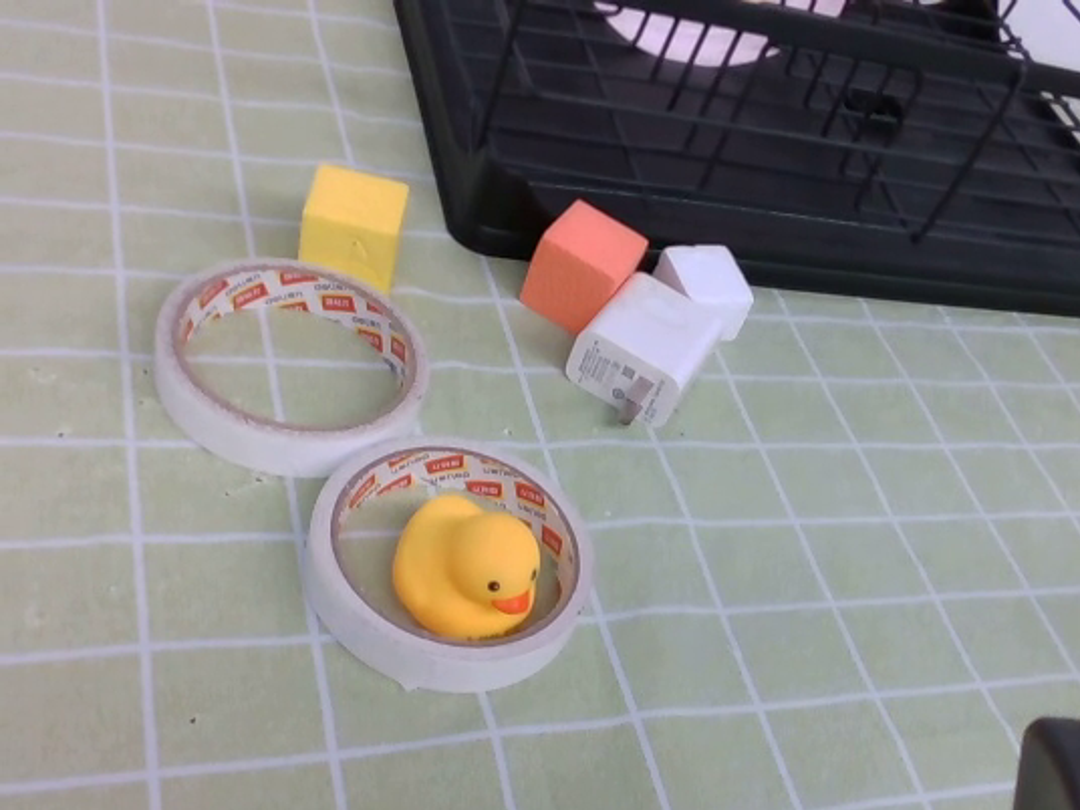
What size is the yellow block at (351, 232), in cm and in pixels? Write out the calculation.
Real span ≈ 3.9 cm
Edges: (342, 270), (366, 175)
Apparent span = √((366 − 342)² + (270 − 175)²) = 98 px
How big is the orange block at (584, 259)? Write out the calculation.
Real span ≈ 4.9 cm
Edges: (549, 319), (610, 217)
Apparent span = √((610 − 549)² + (319 − 217)²) = 119 px
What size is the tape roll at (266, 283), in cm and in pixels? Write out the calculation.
Real span ≈ 9.1 cm
Edges: (154, 368), (428, 368)
Apparent span = 428 − 154 = 274 px
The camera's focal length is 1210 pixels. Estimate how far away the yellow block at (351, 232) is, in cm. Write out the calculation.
Depth = focal length × real span ÷ apparent span = 1210 × 3.9 ÷ 98 = 48.2 cm
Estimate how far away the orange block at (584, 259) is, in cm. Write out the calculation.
Depth = focal length × real span ÷ apparent span = 1210 × 4.9 ÷ 119 = 49.8 cm
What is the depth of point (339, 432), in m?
0.406
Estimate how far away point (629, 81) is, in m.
0.645
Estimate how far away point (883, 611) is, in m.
0.461
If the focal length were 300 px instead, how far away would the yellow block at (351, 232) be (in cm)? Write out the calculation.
Depth = focal length × real span ÷ apparent span = 300 × 3.9 ÷ 98 = 11.9 cm
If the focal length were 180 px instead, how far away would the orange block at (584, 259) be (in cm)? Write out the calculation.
Depth = focal length × real span ÷ apparent span = 180 × 4.9 ÷ 119 = 7.4 cm
